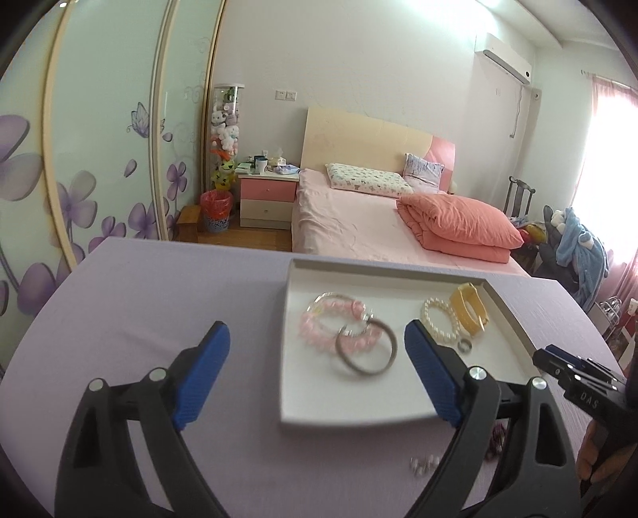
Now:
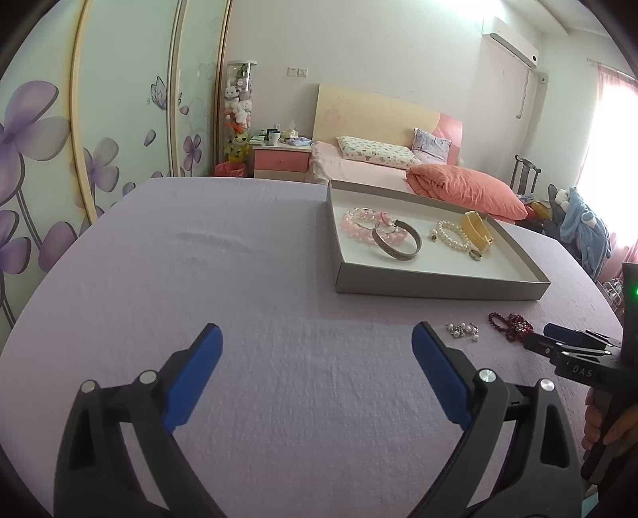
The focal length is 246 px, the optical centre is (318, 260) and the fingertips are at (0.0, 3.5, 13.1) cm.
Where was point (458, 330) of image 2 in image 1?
[424, 465]
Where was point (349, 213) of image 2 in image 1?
[312, 308]
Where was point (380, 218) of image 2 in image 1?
[350, 310]
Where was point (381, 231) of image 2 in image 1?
[347, 335]
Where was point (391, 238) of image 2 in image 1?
[360, 344]
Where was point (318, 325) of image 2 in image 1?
[257, 474]
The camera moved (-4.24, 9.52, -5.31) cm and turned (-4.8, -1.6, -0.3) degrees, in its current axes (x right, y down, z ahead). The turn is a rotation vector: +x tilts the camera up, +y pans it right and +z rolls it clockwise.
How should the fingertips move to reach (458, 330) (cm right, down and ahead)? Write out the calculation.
Same point in image 1: (424, 465)
Lens distortion: too large to triangulate
Depth by eye ≈ 20.1 cm
Right of the camera ≈ 13.5 cm
Down from the camera ≈ 6.7 cm
Offset = (right, down, depth) − fingertips = (13.5, 6.7, 20.1) − (0.0, 3.5, 13.1) = (13.5, 3.2, 7.0) cm
Between the fingers? no
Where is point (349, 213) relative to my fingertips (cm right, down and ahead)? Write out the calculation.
Same point in image 1: (312, 308)
Lens distortion: small
Without the rotation = (312, 308) rotated by (4.8, 1.6, 0.3) degrees = (319, 287)
Shift in y = 287 − 213 = 74 px
Pixels from centre = 287 − 260 = 27 px
Depth = (focal length × move down − pixels from centre × move ahead) ÷ shift = (246 × 9.52 − 27 × (-5.31)) ÷ 74 = (2341.92 − (-143.37)) ÷ 74 = 2485.29 ÷ 74 = 33.6 cm
Right of the camera ≈ 4.4 cm
Down from the camera ≈ -6.5 cm
Offset = (right, down, depth) − fingertips = (4.4, -6.5, 33.6) − (0.0, 3.5, 13.1) = (4.4, -10.0, 20.5) cm
Between the fingers? no
